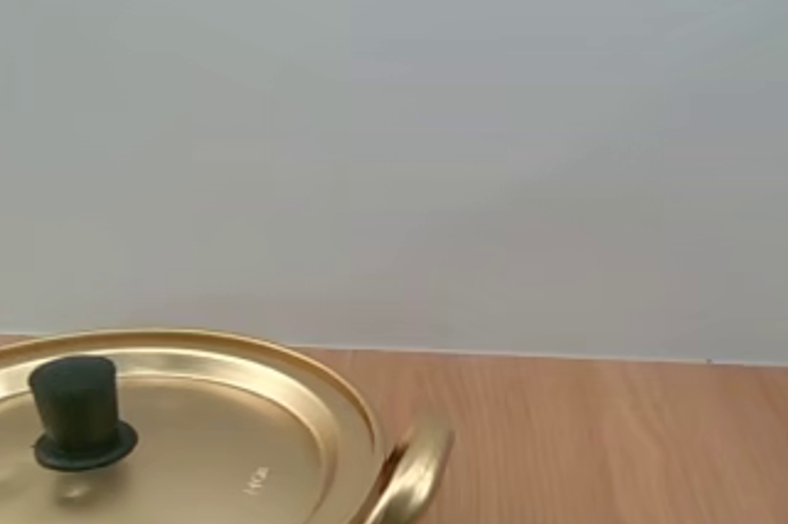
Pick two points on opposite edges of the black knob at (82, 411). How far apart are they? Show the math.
Physical size: about 3.2 cm
Edges: (77, 358), (88, 471)
Apparent size = sqrt((88 - 77)^2 + (471 - 358)^2) = 114 px
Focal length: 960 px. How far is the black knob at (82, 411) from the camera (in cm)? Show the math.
Depth = focal length * physical size / apparent size = 960 * 3.2 / 114 = 26.9 cm
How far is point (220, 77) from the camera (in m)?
0.43
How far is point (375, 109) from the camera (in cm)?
44.1
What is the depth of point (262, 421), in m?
0.30
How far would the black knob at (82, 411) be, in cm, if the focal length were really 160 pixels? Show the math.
Depth = focal length * physical size / apparent size = 160 * 3.2 / 114 = 4.5 cm
